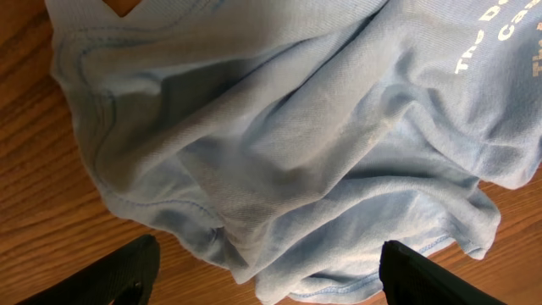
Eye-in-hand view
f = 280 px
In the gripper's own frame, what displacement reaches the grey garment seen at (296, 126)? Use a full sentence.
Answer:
Using the gripper's own axes, the move from the fingertips to the grey garment seen at (296, 126) is 1.3 cm to the right, 2.3 cm up and 6.1 cm forward.
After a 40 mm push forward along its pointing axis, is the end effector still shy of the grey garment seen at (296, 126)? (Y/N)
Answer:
Y
